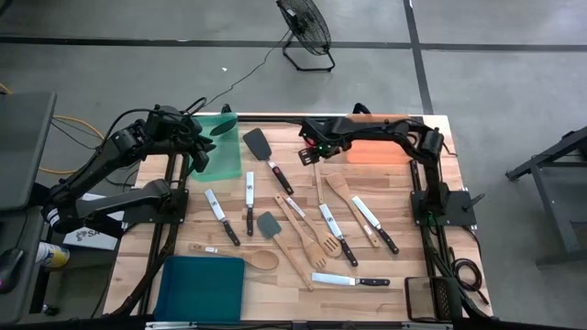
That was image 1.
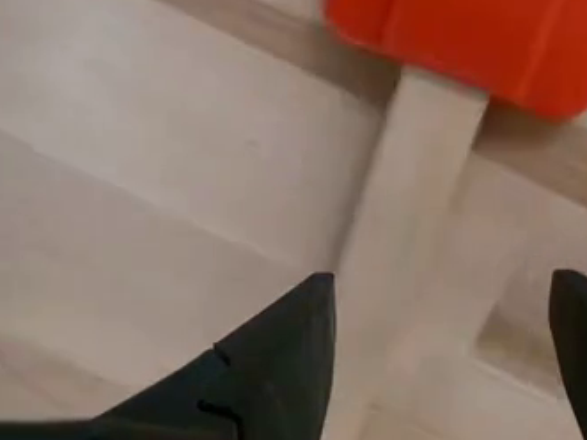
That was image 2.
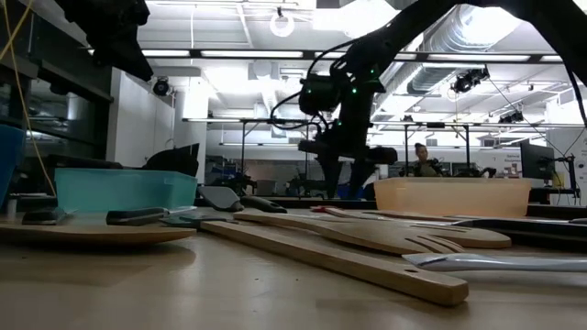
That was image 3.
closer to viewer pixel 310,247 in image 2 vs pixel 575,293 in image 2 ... pixel 575,293 in image 2
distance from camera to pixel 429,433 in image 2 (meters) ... 0.14
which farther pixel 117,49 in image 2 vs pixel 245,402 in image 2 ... pixel 117,49 in image 2
